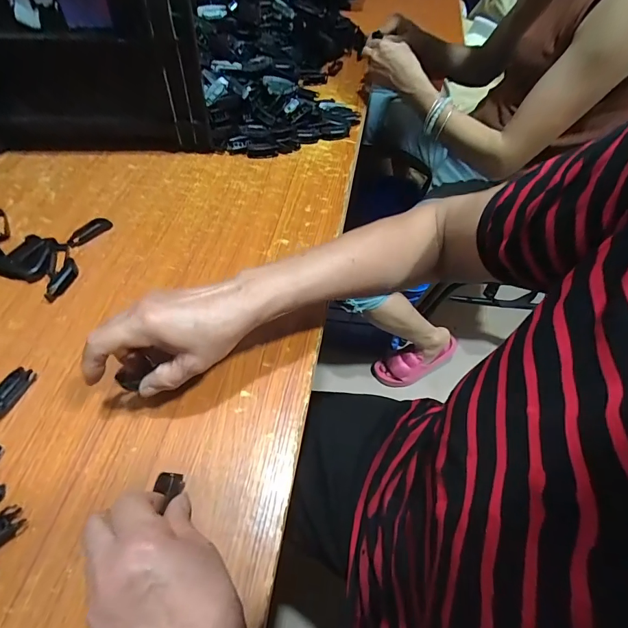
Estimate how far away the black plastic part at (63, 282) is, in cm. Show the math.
Edge pixels: (75, 262), (46, 300)
Real span ≈ 5.5 cm
Apparent span = √((75 - 46)² + (300 - 262)²) = 48 px
Focal length ≈ 380 px
Distance = focal length · real span / apparent span = 380 · 5.5 / 48 = 43.5 cm
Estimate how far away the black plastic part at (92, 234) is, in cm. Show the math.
Edge pixels: (66, 245), (109, 220)
Real span ≈ 6.4 cm
Apparent span = √((109 - 66)² + (245 - 220)²) = 50 px
Distance = focal length · real span / apparent span = 380 · 6.4 / 50 = 48.6 cm
